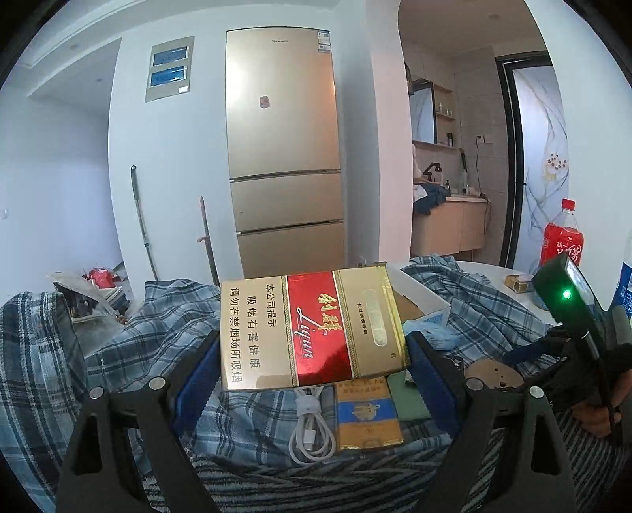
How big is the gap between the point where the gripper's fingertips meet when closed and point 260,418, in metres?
0.14

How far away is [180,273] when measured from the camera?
151.7 cm

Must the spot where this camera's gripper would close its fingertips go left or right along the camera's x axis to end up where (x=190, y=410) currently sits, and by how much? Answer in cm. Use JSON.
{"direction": "left", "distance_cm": 4.4}

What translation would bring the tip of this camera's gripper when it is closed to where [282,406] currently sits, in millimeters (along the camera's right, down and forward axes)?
(-34, 108, 87)

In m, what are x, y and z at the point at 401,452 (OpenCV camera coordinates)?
(0.069, 0.151, 0.144)

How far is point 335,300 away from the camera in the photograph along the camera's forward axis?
11.3 centimetres

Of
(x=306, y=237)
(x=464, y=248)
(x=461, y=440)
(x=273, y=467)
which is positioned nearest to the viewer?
(x=461, y=440)

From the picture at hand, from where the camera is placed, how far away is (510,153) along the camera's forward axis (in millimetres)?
1306

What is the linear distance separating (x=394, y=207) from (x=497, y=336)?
1163mm

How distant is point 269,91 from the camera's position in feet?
2.86

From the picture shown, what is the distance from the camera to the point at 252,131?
36.34 inches

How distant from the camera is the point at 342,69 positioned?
51.65 inches

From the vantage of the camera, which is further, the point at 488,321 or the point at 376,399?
the point at 488,321

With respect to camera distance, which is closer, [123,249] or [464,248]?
[123,249]

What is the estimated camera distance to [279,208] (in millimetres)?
1076

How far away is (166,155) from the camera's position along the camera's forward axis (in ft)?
4.04

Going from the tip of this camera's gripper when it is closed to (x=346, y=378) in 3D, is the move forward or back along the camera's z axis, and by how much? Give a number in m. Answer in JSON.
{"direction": "back", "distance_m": 0.037}

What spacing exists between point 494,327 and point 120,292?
69.9 cm

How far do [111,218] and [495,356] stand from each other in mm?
3918

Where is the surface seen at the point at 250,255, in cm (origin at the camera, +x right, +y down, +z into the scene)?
(-30.8, -5.0, 110.9)

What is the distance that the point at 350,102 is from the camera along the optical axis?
134.8cm

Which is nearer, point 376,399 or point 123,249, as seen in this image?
point 376,399

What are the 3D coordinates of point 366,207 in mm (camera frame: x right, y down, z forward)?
(311, -362, 1452)

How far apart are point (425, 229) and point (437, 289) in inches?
45.44

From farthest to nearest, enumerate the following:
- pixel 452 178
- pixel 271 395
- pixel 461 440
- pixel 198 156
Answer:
pixel 452 178 → pixel 198 156 → pixel 271 395 → pixel 461 440

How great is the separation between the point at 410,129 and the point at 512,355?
1.37m

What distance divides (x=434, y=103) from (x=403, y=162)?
38.92 inches
